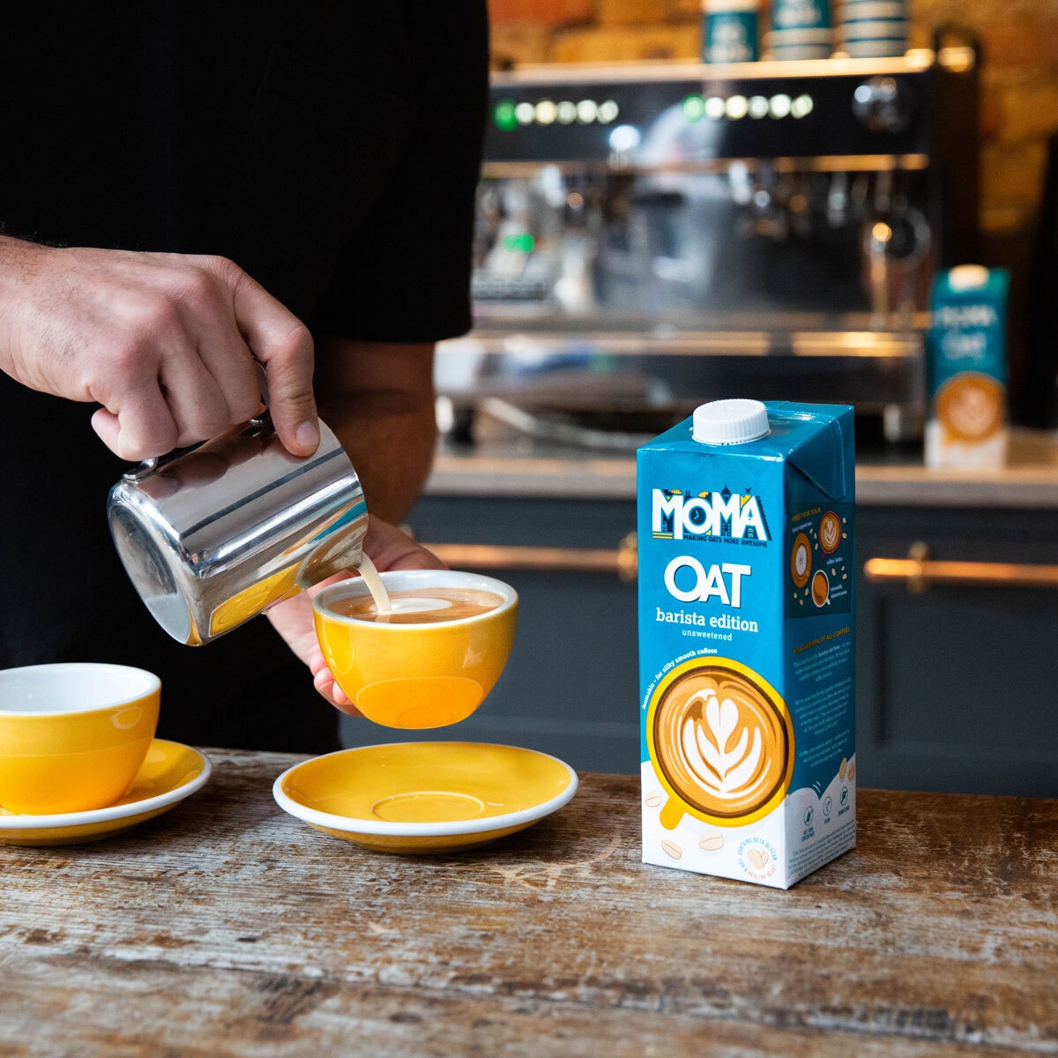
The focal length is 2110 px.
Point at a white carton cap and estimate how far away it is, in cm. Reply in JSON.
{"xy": [730, 421], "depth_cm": 101.1}
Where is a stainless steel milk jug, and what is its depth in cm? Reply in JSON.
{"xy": [236, 528], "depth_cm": 105.1}
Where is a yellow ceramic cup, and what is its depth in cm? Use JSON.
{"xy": [416, 651], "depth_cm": 106.4}
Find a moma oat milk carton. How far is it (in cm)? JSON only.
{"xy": [747, 641], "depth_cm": 100.4}
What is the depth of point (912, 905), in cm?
98.9
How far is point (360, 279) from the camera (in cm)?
146.4
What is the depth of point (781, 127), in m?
2.227
